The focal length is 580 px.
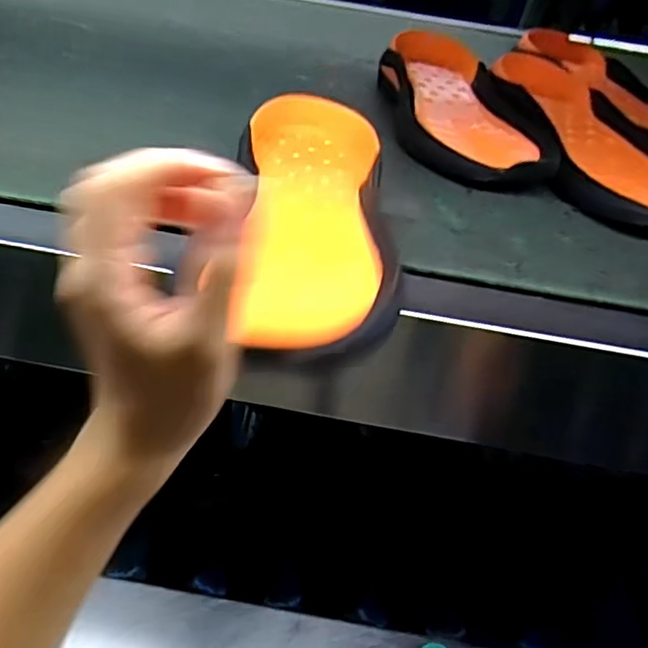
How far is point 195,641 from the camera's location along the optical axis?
1.817ft

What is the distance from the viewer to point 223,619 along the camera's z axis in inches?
22.61

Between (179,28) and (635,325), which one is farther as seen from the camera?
(179,28)

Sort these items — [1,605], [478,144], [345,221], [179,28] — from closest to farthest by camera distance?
[1,605] < [345,221] < [478,144] < [179,28]

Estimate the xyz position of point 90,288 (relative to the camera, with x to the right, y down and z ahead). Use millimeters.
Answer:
(-78, -11, 186)

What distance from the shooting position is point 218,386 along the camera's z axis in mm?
209

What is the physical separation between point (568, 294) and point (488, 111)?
258 millimetres

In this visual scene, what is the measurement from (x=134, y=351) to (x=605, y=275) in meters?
0.340

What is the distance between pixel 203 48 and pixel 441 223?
39.8cm

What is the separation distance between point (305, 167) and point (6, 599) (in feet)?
1.032

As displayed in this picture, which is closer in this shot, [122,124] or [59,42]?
[122,124]

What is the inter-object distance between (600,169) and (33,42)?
552 mm

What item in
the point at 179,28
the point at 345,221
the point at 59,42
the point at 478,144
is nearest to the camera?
the point at 345,221

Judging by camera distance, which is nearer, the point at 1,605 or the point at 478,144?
the point at 1,605

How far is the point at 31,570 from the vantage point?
0.195 meters

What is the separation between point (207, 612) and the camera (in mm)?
577

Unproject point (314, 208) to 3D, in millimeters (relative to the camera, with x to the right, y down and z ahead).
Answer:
(-8, -68, 363)

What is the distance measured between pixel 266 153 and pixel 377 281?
15.5 cm

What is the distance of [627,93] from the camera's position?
66.5 cm

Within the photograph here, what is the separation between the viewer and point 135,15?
74.1 centimetres

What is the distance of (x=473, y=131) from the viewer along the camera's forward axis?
54.4 centimetres

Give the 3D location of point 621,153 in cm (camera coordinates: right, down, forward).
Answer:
(24.7, -14.1, 54.9)

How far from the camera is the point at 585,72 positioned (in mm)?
711
